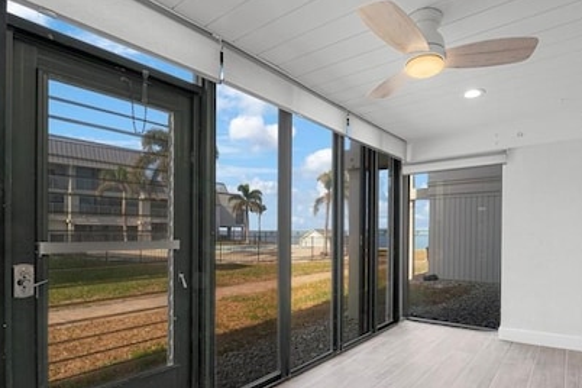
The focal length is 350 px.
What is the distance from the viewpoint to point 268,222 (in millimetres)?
2844

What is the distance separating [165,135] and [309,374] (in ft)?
6.91

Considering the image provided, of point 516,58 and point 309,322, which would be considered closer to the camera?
point 516,58

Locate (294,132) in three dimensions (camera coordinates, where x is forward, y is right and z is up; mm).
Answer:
(2984, 45, 482)

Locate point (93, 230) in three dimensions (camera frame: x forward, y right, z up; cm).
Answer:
(186, -99, -20)

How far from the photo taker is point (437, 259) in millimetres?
4343

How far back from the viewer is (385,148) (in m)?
4.18

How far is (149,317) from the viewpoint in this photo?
202 centimetres

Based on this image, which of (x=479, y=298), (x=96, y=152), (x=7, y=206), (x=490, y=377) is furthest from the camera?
(x=479, y=298)

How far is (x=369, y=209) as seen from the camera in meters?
4.02

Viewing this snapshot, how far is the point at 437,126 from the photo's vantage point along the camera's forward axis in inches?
157

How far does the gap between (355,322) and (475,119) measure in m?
2.51

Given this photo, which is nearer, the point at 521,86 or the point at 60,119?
the point at 60,119

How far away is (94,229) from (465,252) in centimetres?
395

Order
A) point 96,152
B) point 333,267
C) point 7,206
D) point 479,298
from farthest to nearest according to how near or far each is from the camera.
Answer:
point 479,298 → point 333,267 → point 96,152 → point 7,206

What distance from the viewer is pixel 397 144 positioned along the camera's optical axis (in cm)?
443

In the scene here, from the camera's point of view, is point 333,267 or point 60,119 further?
point 333,267

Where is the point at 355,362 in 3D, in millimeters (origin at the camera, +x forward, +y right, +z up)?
(2987, 586, -1524)

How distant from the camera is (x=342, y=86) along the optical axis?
9.85 ft

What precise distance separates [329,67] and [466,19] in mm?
956

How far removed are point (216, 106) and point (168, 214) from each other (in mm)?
759

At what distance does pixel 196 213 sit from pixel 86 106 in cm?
79

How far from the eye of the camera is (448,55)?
1.96 meters
